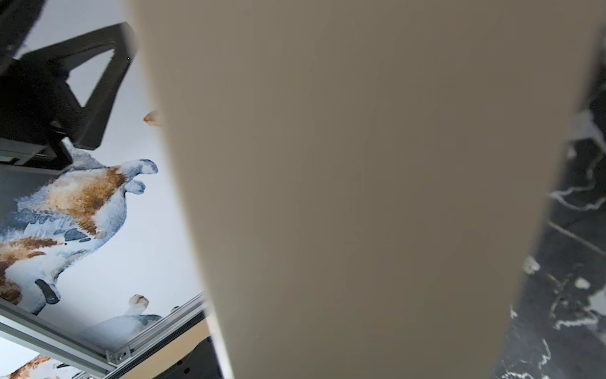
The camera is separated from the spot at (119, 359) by 73 centimetres.
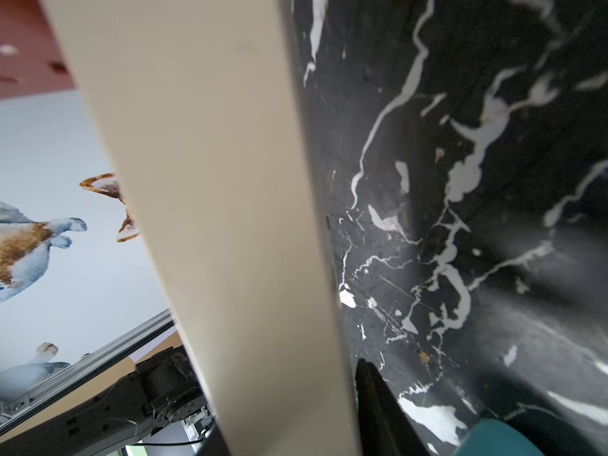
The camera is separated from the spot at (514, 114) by 6 centimetres.
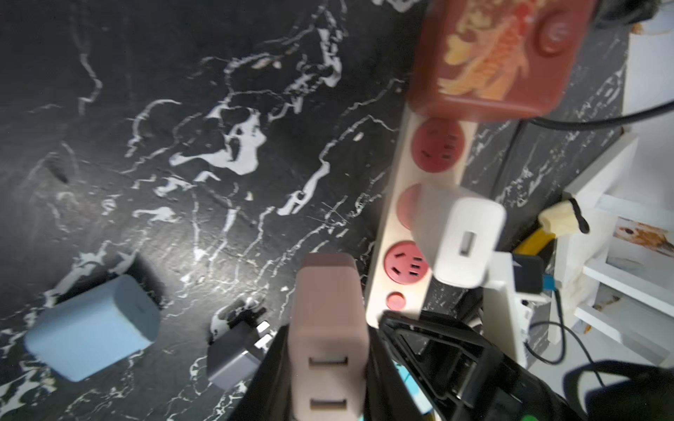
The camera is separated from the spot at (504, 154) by 26 centimetres.
